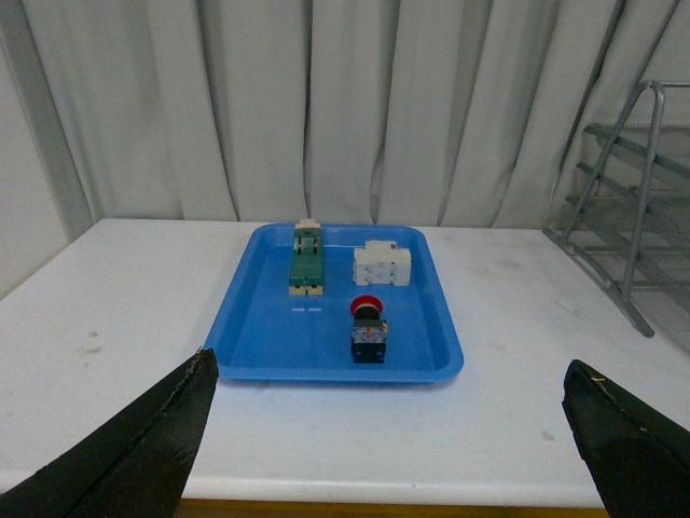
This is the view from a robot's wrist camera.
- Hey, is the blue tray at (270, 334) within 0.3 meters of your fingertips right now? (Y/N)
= N
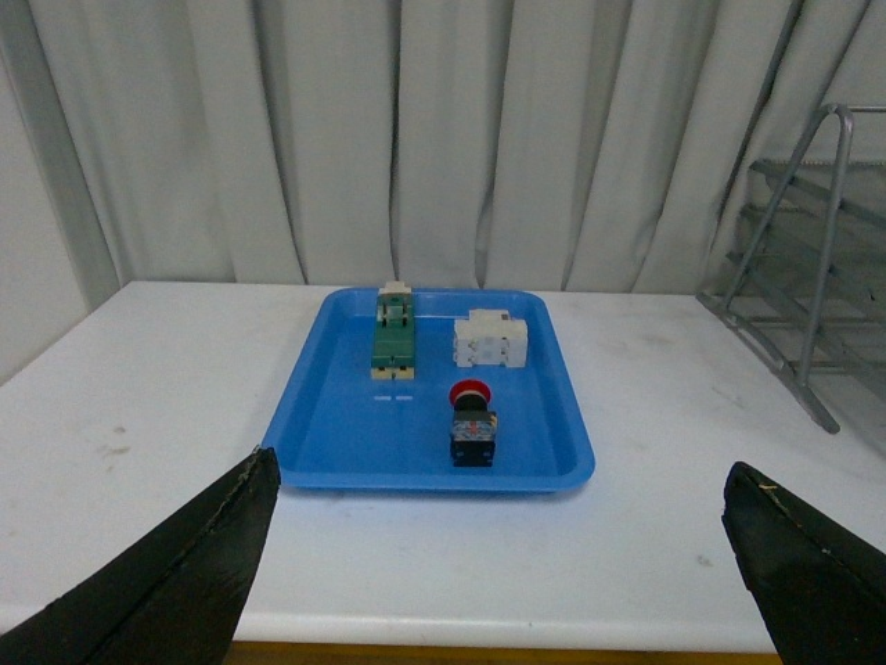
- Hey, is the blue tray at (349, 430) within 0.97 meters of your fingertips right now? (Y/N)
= Y
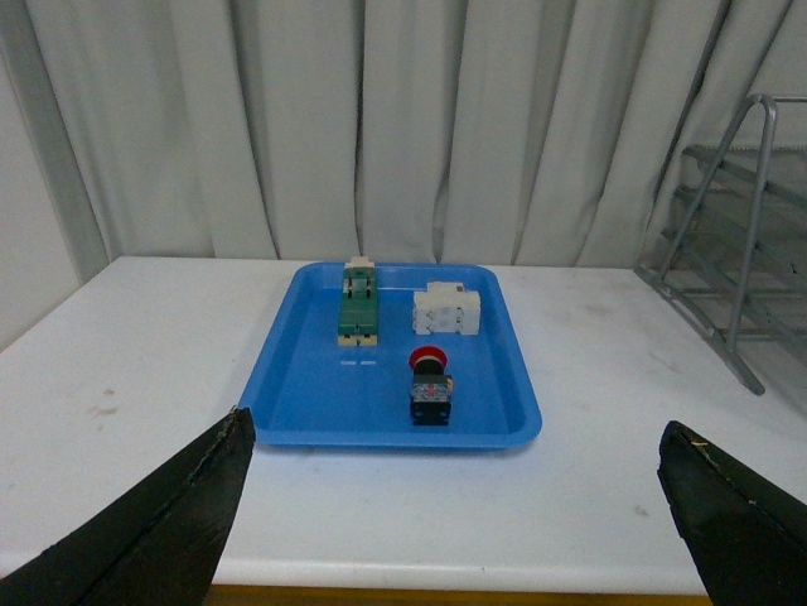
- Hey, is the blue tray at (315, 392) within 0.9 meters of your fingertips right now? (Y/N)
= Y
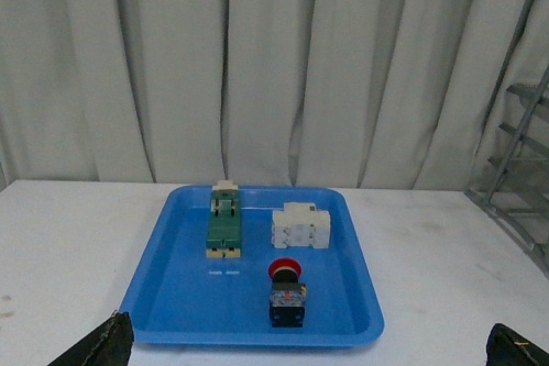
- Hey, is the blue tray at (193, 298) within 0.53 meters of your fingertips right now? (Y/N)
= Y
